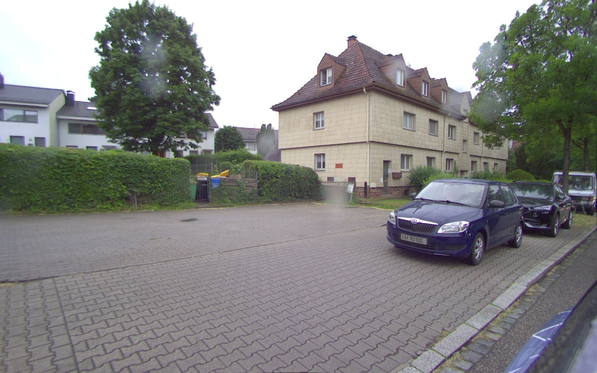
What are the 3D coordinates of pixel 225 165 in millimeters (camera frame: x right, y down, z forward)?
(-4989, -1250, 22419)

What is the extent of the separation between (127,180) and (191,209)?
8.21 ft

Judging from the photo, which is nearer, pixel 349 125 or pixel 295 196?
pixel 295 196

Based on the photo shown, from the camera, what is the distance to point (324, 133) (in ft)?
65.0

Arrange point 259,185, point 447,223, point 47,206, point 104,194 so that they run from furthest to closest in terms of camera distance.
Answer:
1. point 259,185
2. point 104,194
3. point 47,206
4. point 447,223

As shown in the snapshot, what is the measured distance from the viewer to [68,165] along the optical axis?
1029 centimetres

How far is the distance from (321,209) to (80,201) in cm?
904

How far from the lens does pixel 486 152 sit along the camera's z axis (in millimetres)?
30420

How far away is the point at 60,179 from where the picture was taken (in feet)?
33.1

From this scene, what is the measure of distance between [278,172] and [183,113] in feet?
45.1

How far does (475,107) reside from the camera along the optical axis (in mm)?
14073

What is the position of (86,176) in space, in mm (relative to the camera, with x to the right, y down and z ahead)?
(-7135, -211, 10568)

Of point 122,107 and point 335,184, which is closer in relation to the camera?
point 335,184

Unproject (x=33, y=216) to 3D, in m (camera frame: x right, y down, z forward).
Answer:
(-7.67, 0.95, 9.07)

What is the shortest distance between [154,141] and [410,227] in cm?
2902

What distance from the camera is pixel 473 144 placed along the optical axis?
28253 millimetres

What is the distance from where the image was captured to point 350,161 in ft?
60.9

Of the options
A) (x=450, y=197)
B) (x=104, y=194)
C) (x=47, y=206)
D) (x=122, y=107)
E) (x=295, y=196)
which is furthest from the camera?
(x=122, y=107)

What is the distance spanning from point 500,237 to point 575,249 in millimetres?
2995

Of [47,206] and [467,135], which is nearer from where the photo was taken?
[47,206]

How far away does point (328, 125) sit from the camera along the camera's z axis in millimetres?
19574

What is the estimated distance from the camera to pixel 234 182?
1449 cm

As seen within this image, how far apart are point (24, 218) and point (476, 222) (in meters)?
11.3
